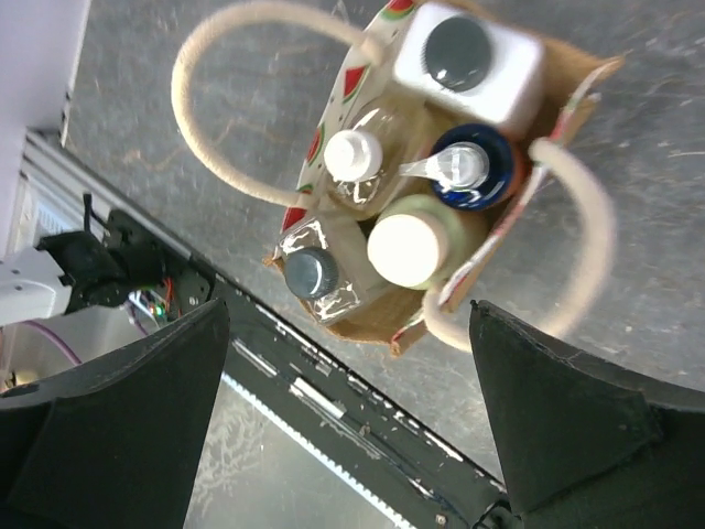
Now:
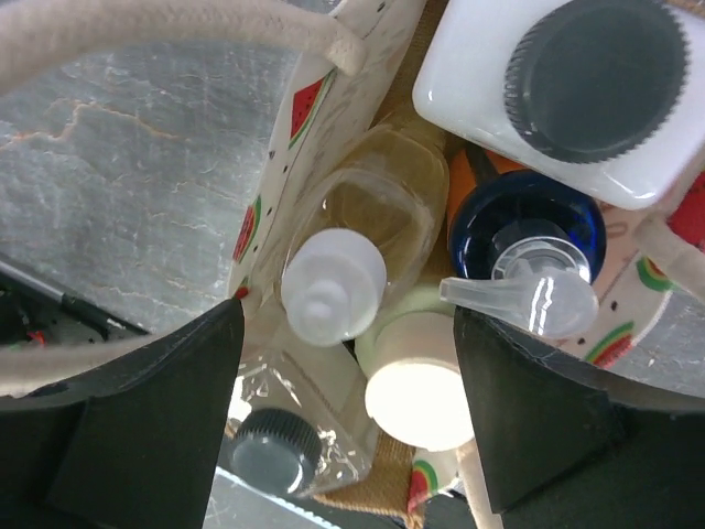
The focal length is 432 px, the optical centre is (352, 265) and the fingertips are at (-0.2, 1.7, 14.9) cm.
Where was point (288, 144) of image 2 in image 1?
[342, 100]
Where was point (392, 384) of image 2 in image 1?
[387, 232]
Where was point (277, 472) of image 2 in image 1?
[308, 275]
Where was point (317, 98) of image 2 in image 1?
[361, 80]
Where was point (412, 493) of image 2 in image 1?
[396, 334]
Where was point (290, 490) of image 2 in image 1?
[315, 291]
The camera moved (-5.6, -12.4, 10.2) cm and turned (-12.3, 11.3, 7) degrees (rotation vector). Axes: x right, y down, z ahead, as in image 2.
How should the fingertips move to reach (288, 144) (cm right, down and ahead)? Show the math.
Same point in image 1: (342, 100)
Lens distortion: small
Without the rotation = (342, 100) rotated by (12.3, -11.3, -7) degrees = (219, -17)
Parallax in y = -17 - 144 = -161 px
Pixels from centre = -17 - 265 = -282 px
Depth = (focal length * move down - pixels from centre * move ahead) / parallax = (432 * (-12.4) - (-282) * 10.2) / (-161) = (-5356.8 - (-2876.4)) / (-161) = -2480.4 / (-161) = 15.4 cm
Right of the camera = (x - centre x) * depth / focal length = (288 - 352) * 15.4 / 432 = -2.3 cm
Down from the camera = (y - centre y) * depth / focal length = (144 - 265) * 15.4 / 432 = -4.3 cm
Offset = (right, down, depth) - fingertips = (-2.3, -4.3, 15.4) - (-0.2, 1.7, 14.9) = (-2.1, -6.0, 0.5) cm
If I closed now, would that point be between the fingertips? no
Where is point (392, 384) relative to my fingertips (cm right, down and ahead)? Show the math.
Same point in image 1: (387, 232)
Lens distortion: small
Without the rotation = (387, 232) rotated by (12.3, -11.3, -7) degrees = (291, 136)
Parallax in y = 136 - 384 = -248 px
Pixels from centre = 136 - 265 = -129 px
Depth = (focal length * move down - pixels from centre * move ahead) / parallax = (432 * (-12.4) - (-129) * 10.2) / (-248) = (-5356.8 - (-1315.8)) / (-248) = -4041 / (-248) = 16.3 cm
Right of the camera = (x - centre x) * depth / focal length = (392 - 352) * 16.3 / 432 = 1.5 cm
Down from the camera = (y - centre y) * depth / focal length = (384 - 265) * 16.3 / 432 = 4.5 cm
Offset = (right, down, depth) - fingertips = (1.5, 4.5, 16.3) - (-0.2, 1.7, 14.9) = (1.7, 2.8, 1.4) cm
If I closed now, would that point be between the fingertips? no
